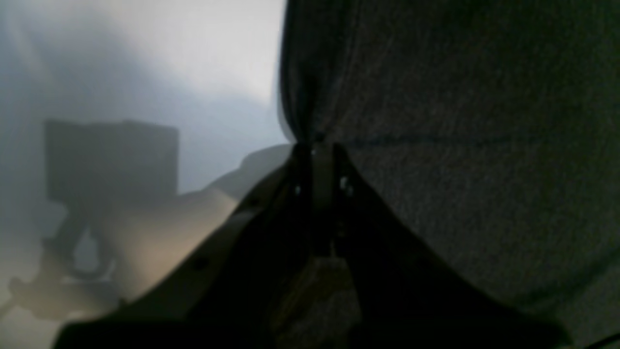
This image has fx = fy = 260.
| the spot at <392, 139> or the spot at <117, 76> farther away | the spot at <392, 139> |
| range the spot at <117, 76> to the spot at <348, 141> | 9.3 centimetres |
| the spot at <348, 141> range from camera | 11.9 centimetres |
| the spot at <206, 176> observed depth | 10.7 centimetres |
| d(the spot at <189, 228>, the spot at <392, 139>) | 9.7 centimetres |
| depth to the spot at <189, 228> | 11.0 centimetres |
| the spot at <21, 203> z distance from camera | 10.1 centimetres |
